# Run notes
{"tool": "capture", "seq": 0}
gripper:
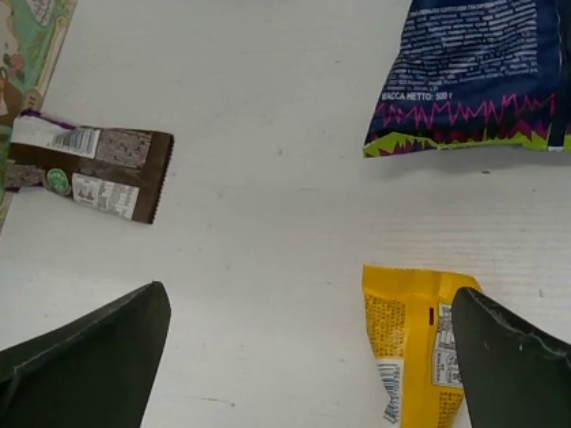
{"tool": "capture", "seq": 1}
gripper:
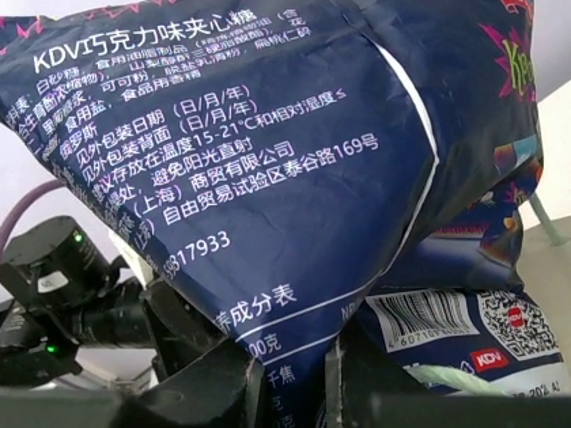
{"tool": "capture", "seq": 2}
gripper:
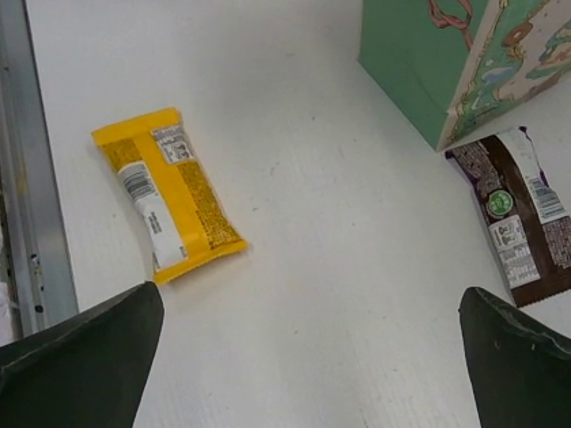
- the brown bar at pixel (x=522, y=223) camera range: 13.7 inches
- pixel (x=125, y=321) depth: 5.0 inches
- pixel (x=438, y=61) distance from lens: 13.0 inches
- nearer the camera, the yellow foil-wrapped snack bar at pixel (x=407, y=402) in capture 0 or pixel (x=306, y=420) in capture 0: the yellow foil-wrapped snack bar at pixel (x=407, y=402) in capture 0
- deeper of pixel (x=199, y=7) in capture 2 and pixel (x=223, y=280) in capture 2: pixel (x=199, y=7) in capture 2
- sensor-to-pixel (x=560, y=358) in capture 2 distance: 3.4 inches
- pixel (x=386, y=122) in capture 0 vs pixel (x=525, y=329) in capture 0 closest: pixel (x=525, y=329) in capture 0
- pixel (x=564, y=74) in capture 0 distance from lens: 9.5 inches
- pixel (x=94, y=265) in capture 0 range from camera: 14.7 inches
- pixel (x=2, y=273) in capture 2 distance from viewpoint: 15.2 inches
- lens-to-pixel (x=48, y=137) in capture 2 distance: 17.3 inches
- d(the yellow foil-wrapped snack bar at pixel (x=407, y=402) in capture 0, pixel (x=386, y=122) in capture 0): 5.5 inches
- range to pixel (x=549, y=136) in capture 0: 10.2 inches
